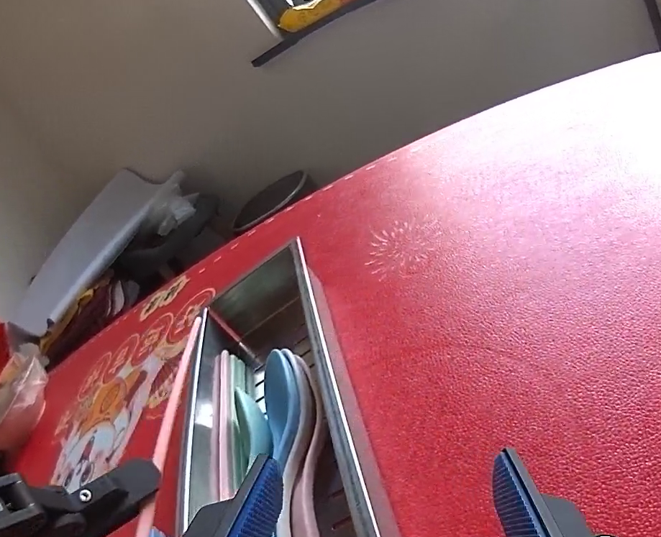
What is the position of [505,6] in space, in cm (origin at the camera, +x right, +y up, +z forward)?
(40.8, 69.6, 93.5)

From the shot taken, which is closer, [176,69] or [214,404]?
[214,404]

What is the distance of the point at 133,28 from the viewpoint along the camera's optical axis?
41.95 inches

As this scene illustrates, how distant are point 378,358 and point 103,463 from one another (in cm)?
29.4

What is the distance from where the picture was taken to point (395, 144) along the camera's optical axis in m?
1.18

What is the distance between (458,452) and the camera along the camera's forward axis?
0.540 ft

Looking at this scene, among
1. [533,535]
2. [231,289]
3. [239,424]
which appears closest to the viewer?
[533,535]

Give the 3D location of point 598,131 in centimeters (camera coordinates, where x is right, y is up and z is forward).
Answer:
(20.3, 11.8, 29.4)

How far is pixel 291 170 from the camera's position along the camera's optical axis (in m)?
1.26

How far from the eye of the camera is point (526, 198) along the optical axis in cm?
27.7

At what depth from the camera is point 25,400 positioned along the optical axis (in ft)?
1.87

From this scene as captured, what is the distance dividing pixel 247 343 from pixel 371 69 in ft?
3.14

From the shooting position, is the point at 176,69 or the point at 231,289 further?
the point at 176,69

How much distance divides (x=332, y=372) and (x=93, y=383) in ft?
1.60

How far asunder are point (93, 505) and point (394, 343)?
0.568 ft

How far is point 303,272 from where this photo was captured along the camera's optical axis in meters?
0.28

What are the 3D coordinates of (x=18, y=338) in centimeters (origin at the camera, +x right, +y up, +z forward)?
(-80.9, -13.1, 93.1)

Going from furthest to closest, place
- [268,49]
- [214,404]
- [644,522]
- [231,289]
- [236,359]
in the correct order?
[268,49] > [231,289] > [236,359] > [214,404] > [644,522]

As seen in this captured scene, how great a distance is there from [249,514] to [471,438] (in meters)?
0.11

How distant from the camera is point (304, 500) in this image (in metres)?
0.16

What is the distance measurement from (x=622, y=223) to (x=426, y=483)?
17.5 cm

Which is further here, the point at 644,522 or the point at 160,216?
the point at 160,216

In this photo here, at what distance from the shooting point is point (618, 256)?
193 mm
